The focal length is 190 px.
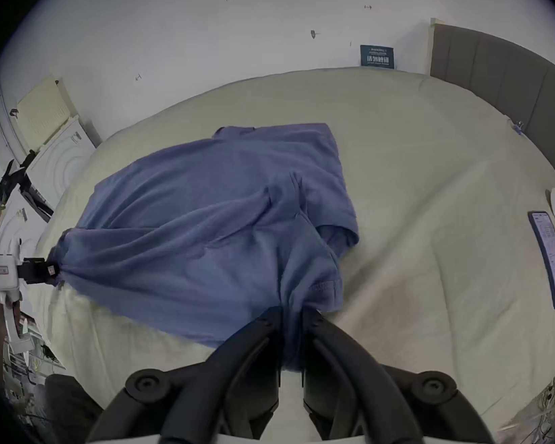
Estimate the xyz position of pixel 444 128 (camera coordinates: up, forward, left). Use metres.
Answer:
(0.182, 0.240, -0.310)

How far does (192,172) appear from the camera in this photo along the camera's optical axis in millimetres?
262

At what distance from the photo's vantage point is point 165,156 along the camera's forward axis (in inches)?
11.77

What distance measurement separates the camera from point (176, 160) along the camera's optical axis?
0.286m

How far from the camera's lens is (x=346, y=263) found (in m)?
0.158

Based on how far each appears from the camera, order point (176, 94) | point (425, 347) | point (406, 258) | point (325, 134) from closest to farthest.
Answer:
point (425, 347) → point (406, 258) → point (325, 134) → point (176, 94)

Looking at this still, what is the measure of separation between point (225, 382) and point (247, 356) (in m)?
0.018

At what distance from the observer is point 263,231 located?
0.180 m

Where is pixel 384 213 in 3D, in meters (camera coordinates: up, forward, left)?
(0.009, 0.176, -0.109)

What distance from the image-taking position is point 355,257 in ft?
0.521

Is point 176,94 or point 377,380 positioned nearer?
point 377,380

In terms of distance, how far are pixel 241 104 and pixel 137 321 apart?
53.6 centimetres

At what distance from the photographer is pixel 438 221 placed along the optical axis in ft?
0.507

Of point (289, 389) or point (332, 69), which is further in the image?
point (332, 69)

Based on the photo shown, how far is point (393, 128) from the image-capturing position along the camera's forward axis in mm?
262

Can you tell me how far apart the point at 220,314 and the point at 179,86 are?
1155 mm

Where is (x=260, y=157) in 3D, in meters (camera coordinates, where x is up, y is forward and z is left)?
(0.082, 0.236, 0.022)

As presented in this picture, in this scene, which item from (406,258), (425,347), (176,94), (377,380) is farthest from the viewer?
(176,94)

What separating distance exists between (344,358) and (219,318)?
0.427 ft

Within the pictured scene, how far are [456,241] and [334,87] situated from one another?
501 millimetres

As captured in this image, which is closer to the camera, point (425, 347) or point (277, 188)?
point (425, 347)

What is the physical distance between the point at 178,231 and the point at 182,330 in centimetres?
10.8

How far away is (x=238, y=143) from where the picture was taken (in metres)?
0.269
